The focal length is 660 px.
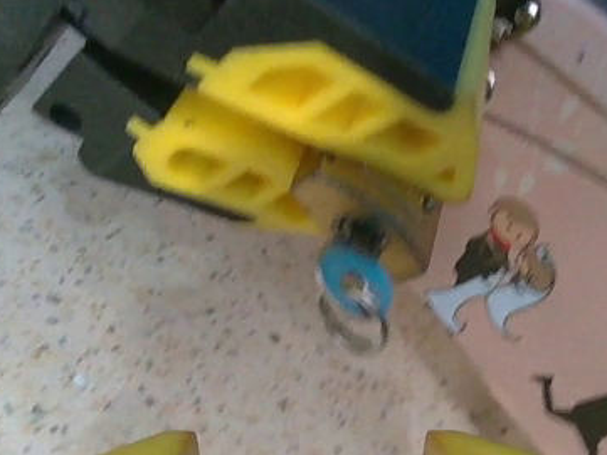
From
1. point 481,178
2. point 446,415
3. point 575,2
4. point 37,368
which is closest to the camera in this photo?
point 575,2

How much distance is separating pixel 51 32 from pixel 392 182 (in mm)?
61

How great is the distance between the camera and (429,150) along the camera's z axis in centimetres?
11.2

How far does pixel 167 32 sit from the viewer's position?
0.086 m

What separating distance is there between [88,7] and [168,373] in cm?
13.3

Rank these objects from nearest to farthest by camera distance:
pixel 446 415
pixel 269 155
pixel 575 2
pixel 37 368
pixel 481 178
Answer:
pixel 269 155 < pixel 575 2 < pixel 481 178 < pixel 37 368 < pixel 446 415

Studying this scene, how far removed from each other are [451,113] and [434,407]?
138mm

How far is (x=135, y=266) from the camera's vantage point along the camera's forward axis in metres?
0.221

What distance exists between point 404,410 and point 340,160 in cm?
12.3

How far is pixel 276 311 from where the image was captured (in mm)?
224

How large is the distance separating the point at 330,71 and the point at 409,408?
14.7 centimetres

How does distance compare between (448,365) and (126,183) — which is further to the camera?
(448,365)

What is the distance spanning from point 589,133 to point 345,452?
113mm

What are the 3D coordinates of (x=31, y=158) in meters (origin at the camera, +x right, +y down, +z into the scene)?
(-0.100, -0.025, 0.240)

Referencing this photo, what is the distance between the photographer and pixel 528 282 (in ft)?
0.517

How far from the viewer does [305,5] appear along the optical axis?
0.269ft

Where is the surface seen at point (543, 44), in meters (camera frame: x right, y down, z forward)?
(0.055, -0.042, 0.150)

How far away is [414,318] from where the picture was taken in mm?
239

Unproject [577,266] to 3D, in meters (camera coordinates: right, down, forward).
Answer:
(0.062, 0.009, 0.149)

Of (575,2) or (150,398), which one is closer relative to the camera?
(575,2)

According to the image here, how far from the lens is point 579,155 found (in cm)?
14.7

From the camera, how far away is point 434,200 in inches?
4.97

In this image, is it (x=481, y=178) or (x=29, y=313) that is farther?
(x=29, y=313)
